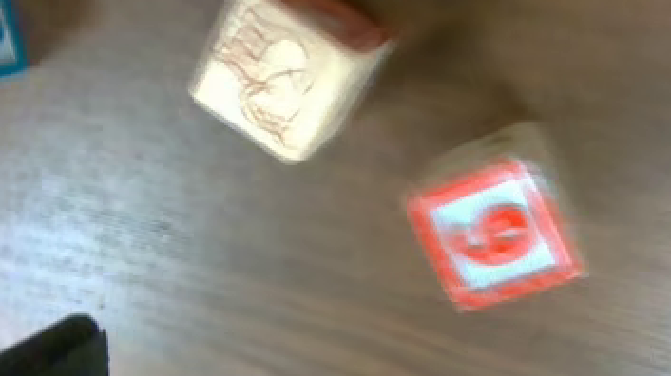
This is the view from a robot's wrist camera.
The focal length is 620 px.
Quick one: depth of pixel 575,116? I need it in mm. Along the camera's viewing axis, pixel 575,116 is 146 millimetres out.
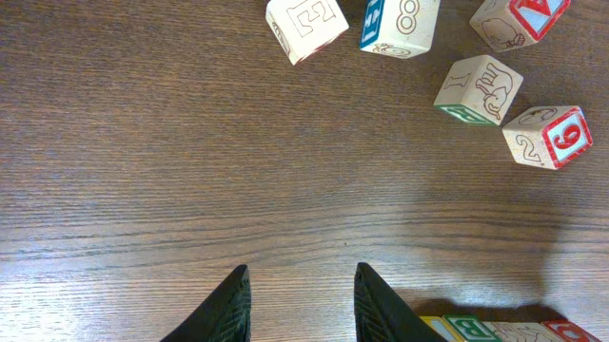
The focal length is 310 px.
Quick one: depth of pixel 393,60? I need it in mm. Along the camera's viewing axis, pixel 393,60 is 195 millimetres out.
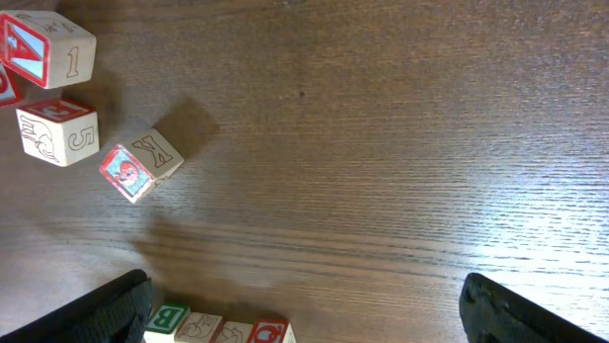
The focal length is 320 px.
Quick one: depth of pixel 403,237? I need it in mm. Along the camera's viewing axis, pixel 403,237 is 198 millimetres out.
